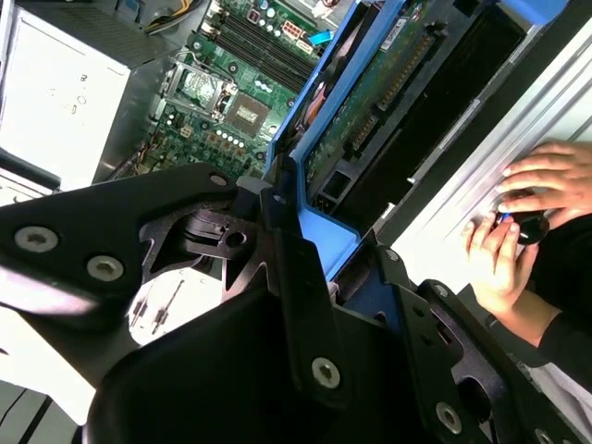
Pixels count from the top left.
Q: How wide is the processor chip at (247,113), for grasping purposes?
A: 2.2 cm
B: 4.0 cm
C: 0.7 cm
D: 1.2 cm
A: B
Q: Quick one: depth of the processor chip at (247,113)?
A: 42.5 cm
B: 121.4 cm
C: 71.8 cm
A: A
